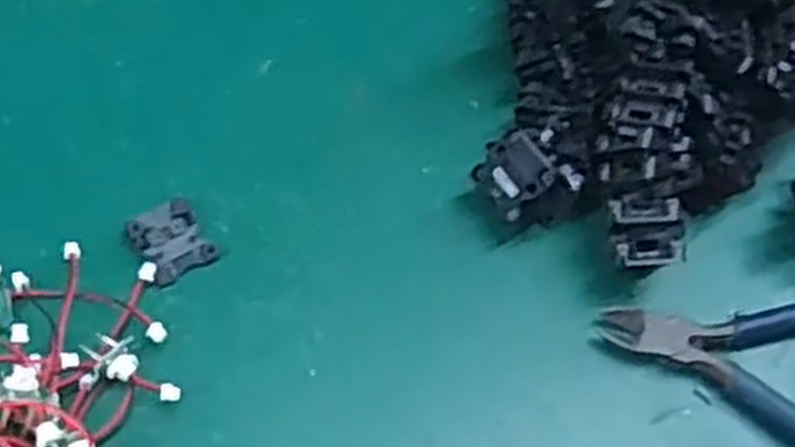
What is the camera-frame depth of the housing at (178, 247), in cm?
30.8
